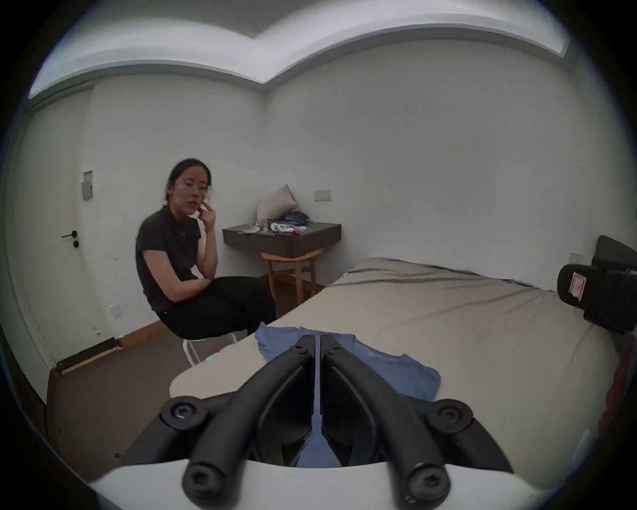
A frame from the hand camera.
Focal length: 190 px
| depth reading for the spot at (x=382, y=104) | 41.0 in |
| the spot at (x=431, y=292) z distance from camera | 34.0 in |
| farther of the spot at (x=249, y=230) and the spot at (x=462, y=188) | the spot at (x=249, y=230) |
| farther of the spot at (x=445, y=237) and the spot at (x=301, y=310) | the spot at (x=445, y=237) |
